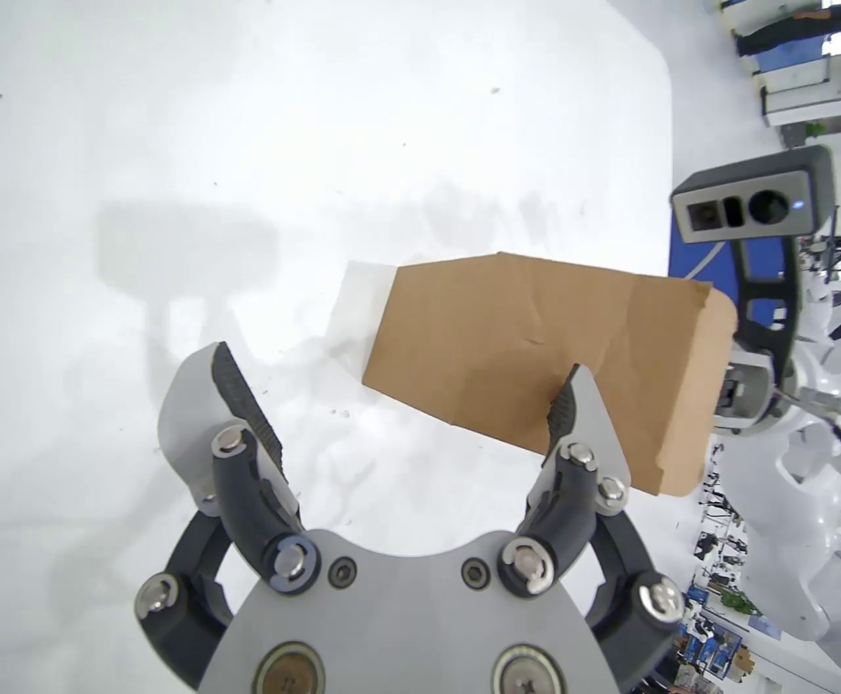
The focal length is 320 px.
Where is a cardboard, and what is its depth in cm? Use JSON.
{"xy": [477, 343], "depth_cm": 14.0}
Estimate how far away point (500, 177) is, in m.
0.25
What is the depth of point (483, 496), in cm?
28.9
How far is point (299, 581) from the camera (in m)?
0.05
